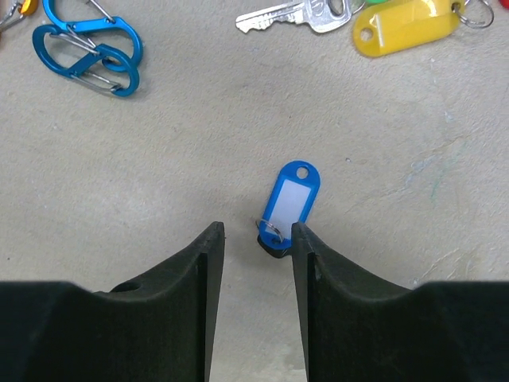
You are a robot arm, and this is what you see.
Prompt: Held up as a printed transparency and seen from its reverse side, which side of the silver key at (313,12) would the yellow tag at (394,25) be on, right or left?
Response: left

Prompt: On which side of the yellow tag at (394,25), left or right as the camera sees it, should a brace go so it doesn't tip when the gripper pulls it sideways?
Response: left

